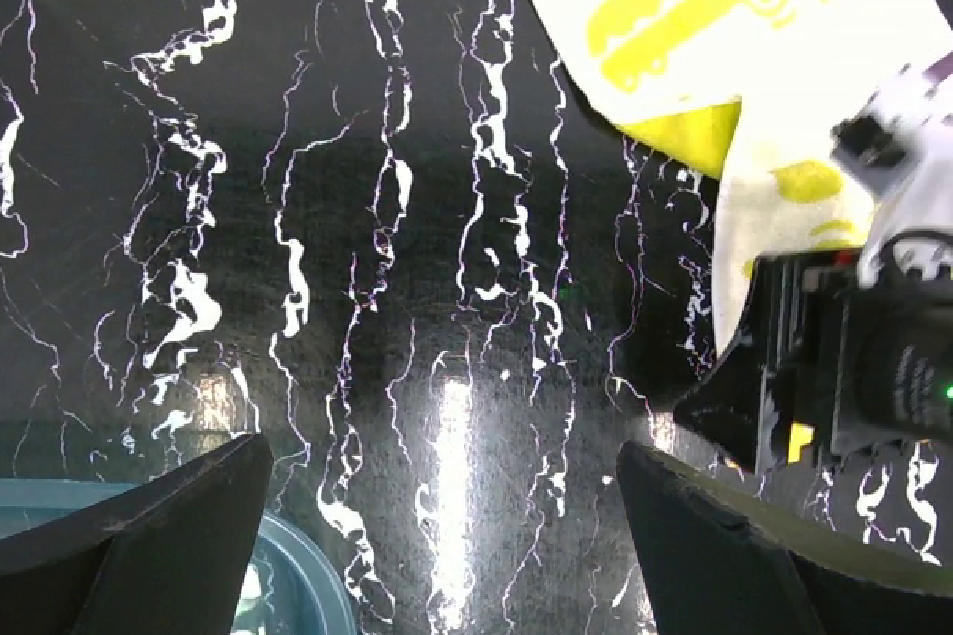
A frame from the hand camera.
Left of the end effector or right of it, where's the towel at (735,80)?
right
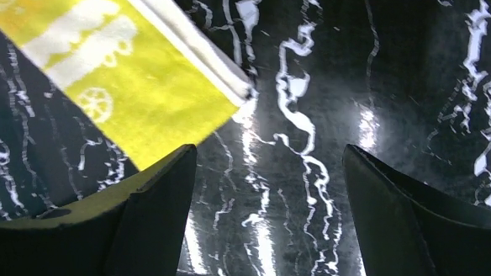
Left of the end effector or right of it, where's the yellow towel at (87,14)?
left
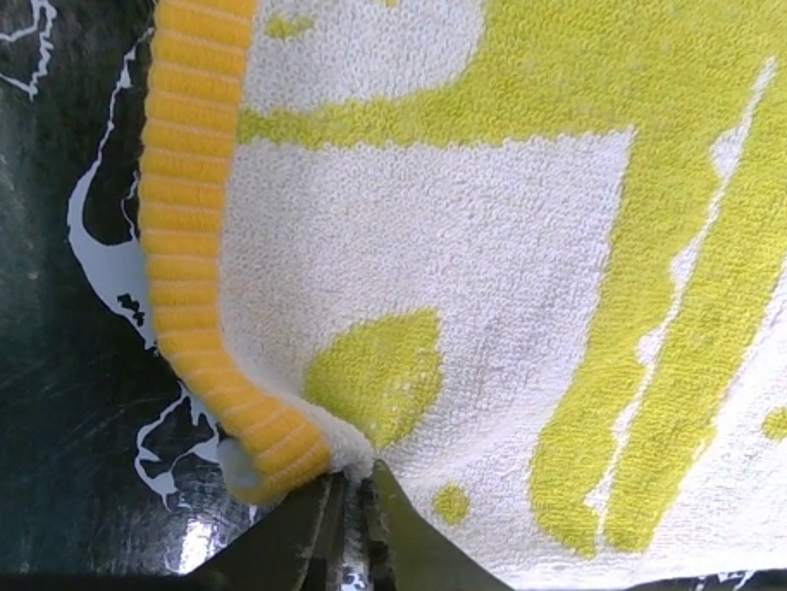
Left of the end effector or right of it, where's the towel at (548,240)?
right
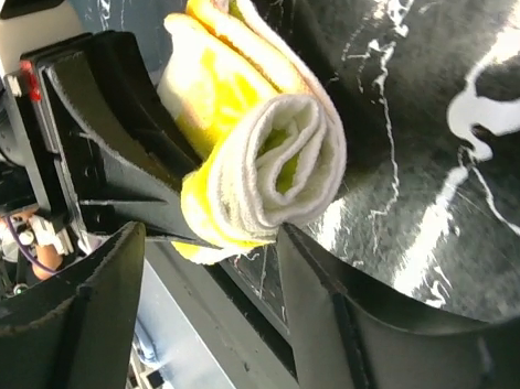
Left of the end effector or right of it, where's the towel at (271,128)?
right
